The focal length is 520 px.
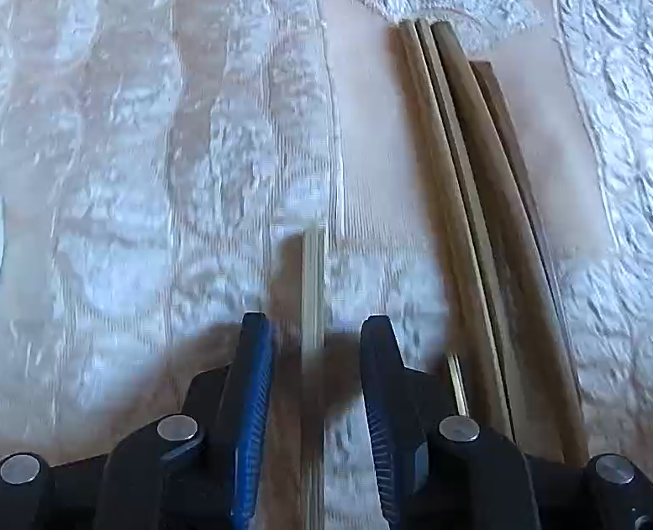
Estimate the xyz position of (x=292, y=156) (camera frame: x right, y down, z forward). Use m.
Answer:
(-0.009, -0.030, 0.139)

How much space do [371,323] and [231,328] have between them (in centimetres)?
3.4

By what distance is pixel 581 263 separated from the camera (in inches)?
5.95

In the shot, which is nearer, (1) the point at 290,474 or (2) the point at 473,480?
(2) the point at 473,480

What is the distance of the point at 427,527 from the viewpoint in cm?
7.3

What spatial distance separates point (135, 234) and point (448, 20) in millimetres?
127

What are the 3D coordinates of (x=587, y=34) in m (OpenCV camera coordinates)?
(0.107, -0.091, 0.176)

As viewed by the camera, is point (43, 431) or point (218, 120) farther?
point (218, 120)

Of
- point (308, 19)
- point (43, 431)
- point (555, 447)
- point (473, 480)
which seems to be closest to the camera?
point (473, 480)

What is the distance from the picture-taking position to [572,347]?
5.58 inches

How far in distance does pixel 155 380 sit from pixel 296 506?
0.147 ft

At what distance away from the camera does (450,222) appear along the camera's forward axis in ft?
0.47

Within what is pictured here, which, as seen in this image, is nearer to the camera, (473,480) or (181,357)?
(473,480)

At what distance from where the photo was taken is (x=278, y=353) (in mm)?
124

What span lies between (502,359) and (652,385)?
2.49 inches

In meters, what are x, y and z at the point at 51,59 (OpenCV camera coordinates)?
(-0.084, -0.061, 0.133)

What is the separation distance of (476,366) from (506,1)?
0.438 feet

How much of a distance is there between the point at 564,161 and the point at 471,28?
0.188 ft

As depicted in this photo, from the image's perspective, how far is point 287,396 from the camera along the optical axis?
4.79 inches

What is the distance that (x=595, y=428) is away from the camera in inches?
5.34

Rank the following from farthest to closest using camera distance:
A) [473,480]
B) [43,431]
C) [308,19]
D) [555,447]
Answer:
[308,19] > [555,447] > [43,431] > [473,480]

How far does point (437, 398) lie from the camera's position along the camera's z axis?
92mm

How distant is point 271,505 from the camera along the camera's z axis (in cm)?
11.3
